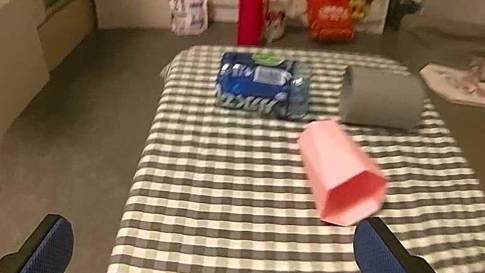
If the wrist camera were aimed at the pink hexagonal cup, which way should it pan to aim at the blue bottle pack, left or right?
left
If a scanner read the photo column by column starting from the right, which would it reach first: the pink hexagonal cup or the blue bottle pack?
the pink hexagonal cup
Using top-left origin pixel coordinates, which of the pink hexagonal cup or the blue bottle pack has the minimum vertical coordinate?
the blue bottle pack
